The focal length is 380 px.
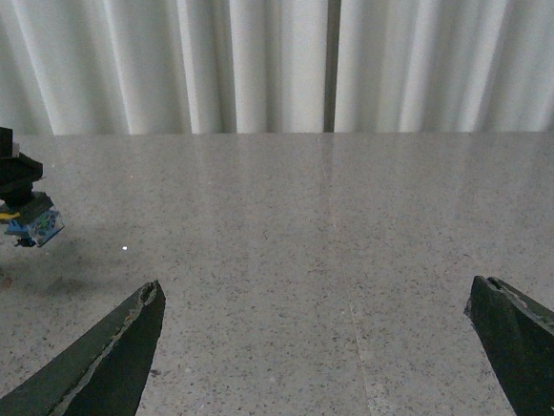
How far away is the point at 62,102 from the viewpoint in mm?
684

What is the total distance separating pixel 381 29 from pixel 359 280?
484 mm

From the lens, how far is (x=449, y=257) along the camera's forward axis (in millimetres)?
378

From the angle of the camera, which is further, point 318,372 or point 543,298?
point 543,298

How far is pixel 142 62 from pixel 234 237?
42.0 cm

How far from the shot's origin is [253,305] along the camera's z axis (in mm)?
321

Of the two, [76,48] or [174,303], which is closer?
[174,303]

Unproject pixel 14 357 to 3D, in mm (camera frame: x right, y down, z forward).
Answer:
(-192, 109, 275)

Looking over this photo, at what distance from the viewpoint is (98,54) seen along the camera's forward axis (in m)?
0.676

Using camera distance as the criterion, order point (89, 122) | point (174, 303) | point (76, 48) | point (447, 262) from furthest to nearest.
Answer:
point (89, 122), point (76, 48), point (447, 262), point (174, 303)

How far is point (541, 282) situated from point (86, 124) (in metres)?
0.750

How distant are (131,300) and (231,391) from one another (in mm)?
194

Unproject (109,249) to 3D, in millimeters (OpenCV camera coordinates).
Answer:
(-173, 43, 390)

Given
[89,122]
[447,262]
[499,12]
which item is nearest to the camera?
[447,262]

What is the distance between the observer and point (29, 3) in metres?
0.596

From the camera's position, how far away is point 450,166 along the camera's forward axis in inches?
22.09

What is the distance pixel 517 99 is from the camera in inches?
27.85

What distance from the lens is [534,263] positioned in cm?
36.7

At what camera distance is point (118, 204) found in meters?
0.471

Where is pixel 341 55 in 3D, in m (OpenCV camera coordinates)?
(0.111, -0.260, 0.646)

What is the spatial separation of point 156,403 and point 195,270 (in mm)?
134

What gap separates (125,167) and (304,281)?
0.362 meters

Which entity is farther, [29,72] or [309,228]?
[29,72]
